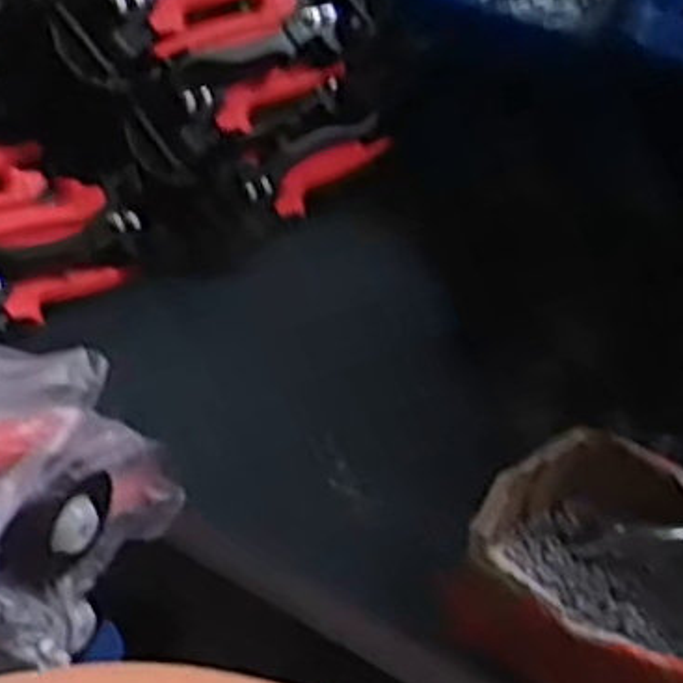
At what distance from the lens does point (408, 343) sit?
34.77 inches

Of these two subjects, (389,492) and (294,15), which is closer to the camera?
(389,492)

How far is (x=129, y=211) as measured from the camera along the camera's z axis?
34.74 inches

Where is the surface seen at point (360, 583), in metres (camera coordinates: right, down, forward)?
(0.011, 0.141, 0.677)

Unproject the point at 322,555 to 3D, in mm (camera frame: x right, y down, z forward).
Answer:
(-11, 126, 686)

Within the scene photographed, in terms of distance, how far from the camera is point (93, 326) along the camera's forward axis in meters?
0.853

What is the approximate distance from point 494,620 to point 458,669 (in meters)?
0.055

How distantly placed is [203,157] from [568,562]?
42.5 centimetres

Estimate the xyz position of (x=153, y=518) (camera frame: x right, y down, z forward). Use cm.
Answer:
(-11.7, 11.1, 72.0)

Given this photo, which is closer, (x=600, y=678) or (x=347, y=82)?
(x=600, y=678)

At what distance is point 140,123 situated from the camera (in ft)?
2.875

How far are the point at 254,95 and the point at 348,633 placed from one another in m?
0.447

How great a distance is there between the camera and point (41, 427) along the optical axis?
0.613 m

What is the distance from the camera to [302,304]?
944 mm

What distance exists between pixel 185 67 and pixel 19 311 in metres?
0.225

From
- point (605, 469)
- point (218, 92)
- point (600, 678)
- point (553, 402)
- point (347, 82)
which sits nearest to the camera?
point (600, 678)

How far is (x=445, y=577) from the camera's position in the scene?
0.637m

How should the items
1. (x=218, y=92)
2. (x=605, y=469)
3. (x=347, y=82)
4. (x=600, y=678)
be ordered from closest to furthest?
(x=600, y=678) → (x=605, y=469) → (x=218, y=92) → (x=347, y=82)

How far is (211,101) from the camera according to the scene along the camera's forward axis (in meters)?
0.915

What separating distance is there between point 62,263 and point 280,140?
22.2 centimetres

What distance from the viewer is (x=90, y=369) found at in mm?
628

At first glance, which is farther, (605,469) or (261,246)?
(261,246)

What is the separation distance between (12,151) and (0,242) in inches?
6.19
